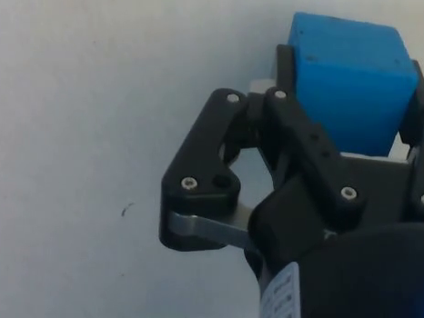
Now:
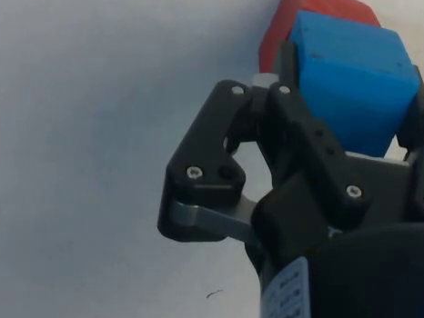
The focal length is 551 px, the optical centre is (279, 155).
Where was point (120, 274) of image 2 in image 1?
[21, 208]
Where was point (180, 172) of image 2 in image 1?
moved
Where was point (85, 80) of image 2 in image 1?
out of view
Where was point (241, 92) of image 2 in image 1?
moved
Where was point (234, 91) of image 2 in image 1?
moved
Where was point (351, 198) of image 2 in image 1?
moved
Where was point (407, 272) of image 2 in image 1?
on the gripper
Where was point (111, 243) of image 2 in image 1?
out of view
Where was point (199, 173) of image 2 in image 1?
moved
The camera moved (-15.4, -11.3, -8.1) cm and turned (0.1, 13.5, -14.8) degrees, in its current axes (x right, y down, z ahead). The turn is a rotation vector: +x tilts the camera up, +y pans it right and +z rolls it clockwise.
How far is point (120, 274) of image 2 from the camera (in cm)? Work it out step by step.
In image 1: (21, 208)
Lens distortion: small
Corrected for the turn = (21, 208) rotated by (-0.1, -13.5, 14.8) degrees = (-166, 120)
Disparity in x = -166 - 120 = -286 px
Pixels from centre = -166 - 279 = -445 px
Depth = (focal length * move right - pixels from centre * move ahead) / disparity = (551 * (-15.4) - (-445) * (-8.1)) / (-286) = (-8485.4 - 3604.5) / (-286) = -12089.9 / (-286) = 42.3 cm
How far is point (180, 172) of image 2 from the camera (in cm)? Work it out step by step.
In image 1: it moved, so can't triangulate
Depth by eye ~ 15.1 cm
